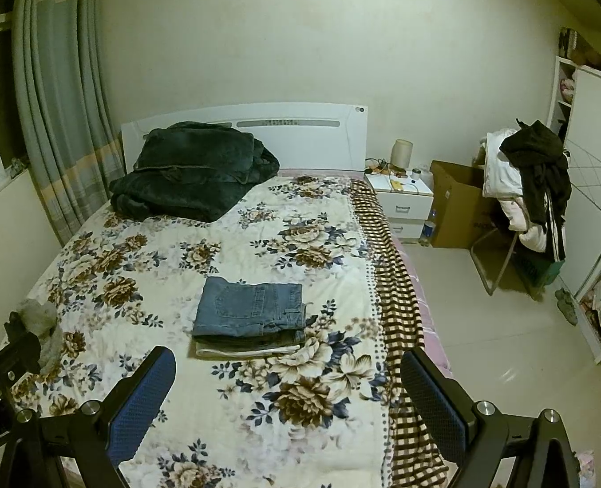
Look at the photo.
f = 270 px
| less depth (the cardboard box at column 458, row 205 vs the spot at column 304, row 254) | The spot at column 304, row 254. |
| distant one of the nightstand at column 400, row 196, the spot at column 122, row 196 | The nightstand at column 400, row 196. |
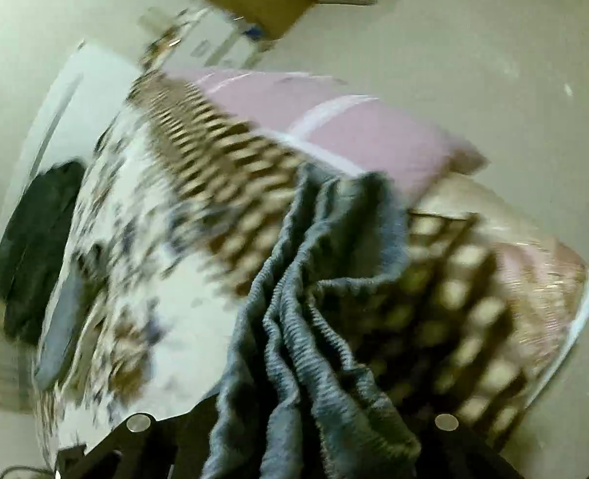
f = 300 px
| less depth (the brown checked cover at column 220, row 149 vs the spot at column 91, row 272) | The brown checked cover at column 220, row 149. |
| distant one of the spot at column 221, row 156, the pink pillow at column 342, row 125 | The spot at column 221, row 156. |
